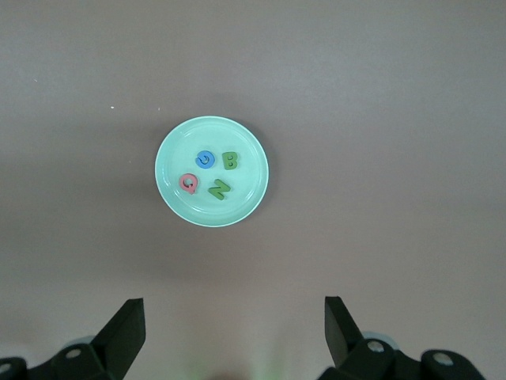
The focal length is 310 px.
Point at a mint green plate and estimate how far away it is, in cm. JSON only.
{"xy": [236, 181], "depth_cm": 55.8}
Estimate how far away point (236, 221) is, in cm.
55.8
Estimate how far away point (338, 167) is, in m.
0.553
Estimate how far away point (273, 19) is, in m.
0.489
